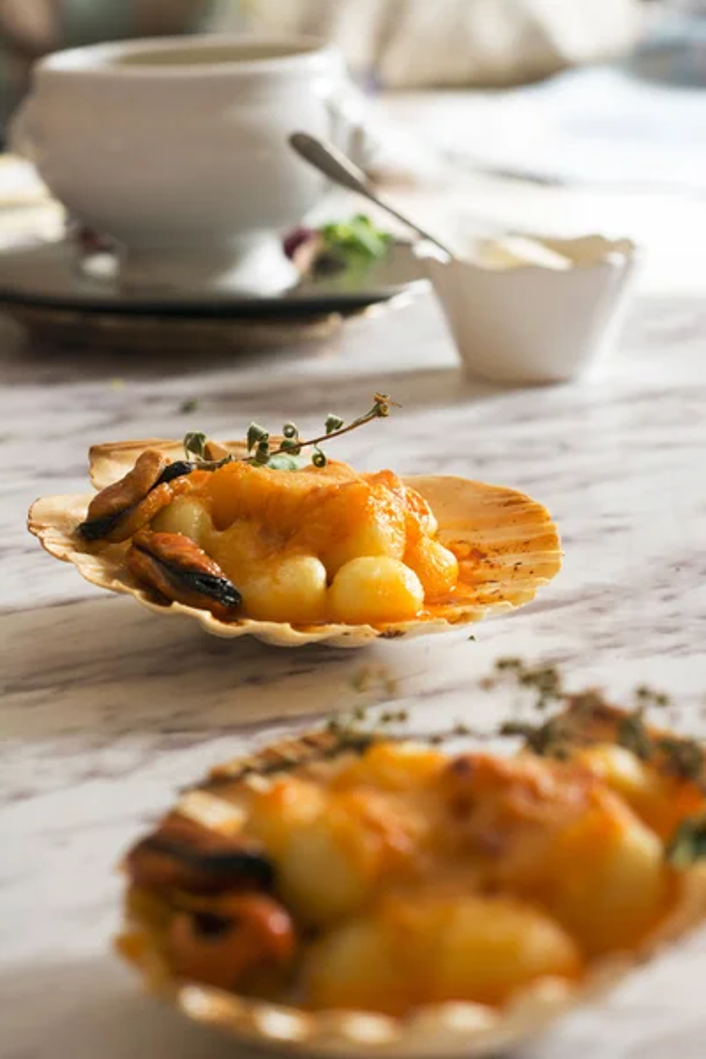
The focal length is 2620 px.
**Which of the metal spoon seen at (350,177) or the green herb sprig seen at (286,443) is the shorter distance from the camera?
Options: the green herb sprig | the metal spoon**
the green herb sprig

**the scallop shell dish seen at (299,537) or the small white ramekin seen at (535,307) nearer to camera
Options: the small white ramekin | the scallop shell dish**
the scallop shell dish

**How big is the depth gap between pixel (505,503) and pixel (198,892)?
Options: 17.6 cm | 30.7 cm**
17.6 cm

**pixel (157,798) or the white bowl seen at (187,150) nearer to camera
Options: pixel (157,798) | the white bowl seen at (187,150)**
pixel (157,798)

**How far do you reckon the scallop shell dish seen at (299,537) is from the white bowl seen at (187,150)?
Options: 12.8 cm | 19.1 cm | 8.6 cm | 28.6 cm**
28.6 cm

